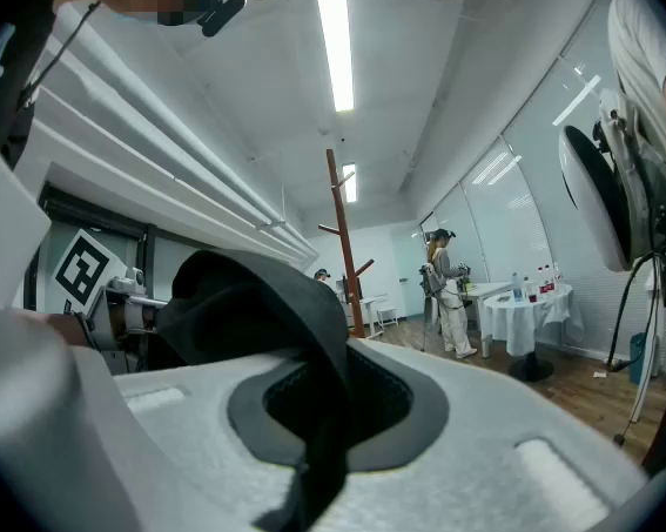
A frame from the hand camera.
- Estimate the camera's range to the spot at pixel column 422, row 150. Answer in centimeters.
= 321
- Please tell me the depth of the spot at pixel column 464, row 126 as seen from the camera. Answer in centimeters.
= 183
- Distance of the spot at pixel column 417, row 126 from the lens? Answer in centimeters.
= 240
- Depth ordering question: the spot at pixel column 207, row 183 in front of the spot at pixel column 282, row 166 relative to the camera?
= Yes
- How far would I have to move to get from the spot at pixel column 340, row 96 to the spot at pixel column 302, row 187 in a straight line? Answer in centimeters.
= 256
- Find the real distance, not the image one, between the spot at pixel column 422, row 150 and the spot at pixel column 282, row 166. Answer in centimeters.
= 302
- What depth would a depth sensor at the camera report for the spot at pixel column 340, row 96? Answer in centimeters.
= 134
